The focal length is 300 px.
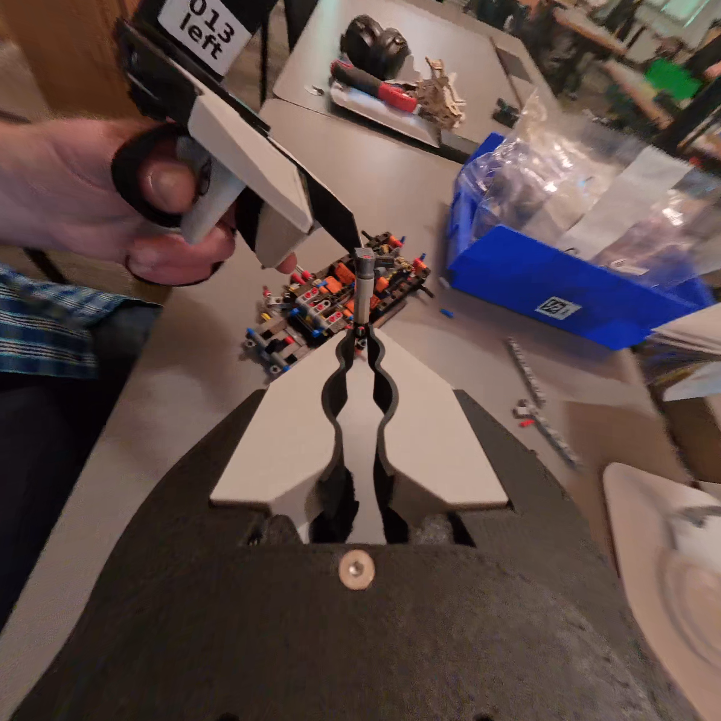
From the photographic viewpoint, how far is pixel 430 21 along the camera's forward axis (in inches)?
39.44

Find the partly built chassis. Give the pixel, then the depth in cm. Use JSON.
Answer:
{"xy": [331, 300], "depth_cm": 28.5}

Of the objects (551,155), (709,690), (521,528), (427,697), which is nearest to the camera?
(427,697)

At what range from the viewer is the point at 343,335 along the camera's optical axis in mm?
123

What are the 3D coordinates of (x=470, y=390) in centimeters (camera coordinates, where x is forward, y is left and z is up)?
(32.3, -11.8, -3.2)

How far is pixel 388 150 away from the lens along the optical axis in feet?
1.683

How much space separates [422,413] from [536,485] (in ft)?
0.101

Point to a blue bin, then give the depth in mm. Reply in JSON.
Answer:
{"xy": [566, 280], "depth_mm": 339}

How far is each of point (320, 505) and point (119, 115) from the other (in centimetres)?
64.3

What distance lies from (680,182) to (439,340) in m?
0.233

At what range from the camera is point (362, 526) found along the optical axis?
0.233 m

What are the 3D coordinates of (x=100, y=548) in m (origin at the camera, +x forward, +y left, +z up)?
(0.187, 0.160, -0.116)

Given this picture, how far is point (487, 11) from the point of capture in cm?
131.4

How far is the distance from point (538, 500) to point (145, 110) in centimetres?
26.1

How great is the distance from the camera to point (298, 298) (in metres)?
0.275

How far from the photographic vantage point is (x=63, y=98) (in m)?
0.430

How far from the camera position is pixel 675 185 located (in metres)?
0.251

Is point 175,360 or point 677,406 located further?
point 677,406

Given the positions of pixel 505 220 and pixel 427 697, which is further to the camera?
pixel 505 220
